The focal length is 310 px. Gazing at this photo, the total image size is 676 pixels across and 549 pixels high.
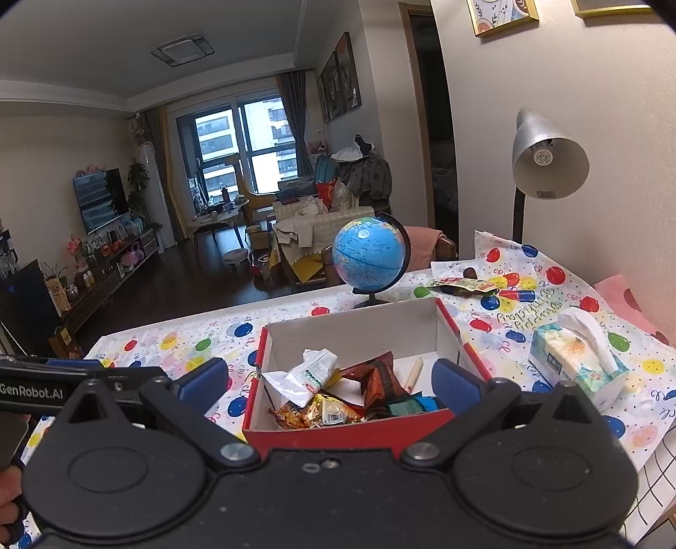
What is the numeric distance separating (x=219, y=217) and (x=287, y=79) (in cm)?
247.7

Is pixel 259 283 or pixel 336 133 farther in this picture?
pixel 336 133

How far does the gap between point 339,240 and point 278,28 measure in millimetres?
3447

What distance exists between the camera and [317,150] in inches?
176.96

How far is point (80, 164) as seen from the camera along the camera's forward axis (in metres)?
2.646

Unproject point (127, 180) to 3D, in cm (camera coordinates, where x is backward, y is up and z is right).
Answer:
(-373.7, 159.3, -302.2)

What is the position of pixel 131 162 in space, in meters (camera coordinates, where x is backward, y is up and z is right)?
(-3.828, 1.923, -3.068)

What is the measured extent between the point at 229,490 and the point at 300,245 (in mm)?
2095

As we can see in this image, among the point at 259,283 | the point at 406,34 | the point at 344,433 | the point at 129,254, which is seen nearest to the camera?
the point at 344,433

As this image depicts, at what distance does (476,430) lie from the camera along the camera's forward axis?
6.2 cm

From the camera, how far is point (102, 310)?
2.660m

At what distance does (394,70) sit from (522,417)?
7.681ft

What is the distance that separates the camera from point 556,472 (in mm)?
41

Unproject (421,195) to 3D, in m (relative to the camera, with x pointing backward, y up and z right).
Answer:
(-2.212, 0.689, 0.659)

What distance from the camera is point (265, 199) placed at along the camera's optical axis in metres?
4.504

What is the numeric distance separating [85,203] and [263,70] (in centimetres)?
290.0

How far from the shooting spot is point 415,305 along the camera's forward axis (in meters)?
0.479

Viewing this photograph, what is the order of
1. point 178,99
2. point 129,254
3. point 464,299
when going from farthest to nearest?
point 178,99 → point 129,254 → point 464,299

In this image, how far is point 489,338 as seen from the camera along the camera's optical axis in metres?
0.501

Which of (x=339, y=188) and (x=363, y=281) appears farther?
(x=339, y=188)

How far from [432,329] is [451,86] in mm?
1045

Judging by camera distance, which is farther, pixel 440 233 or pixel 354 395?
pixel 440 233

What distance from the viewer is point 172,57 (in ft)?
8.130
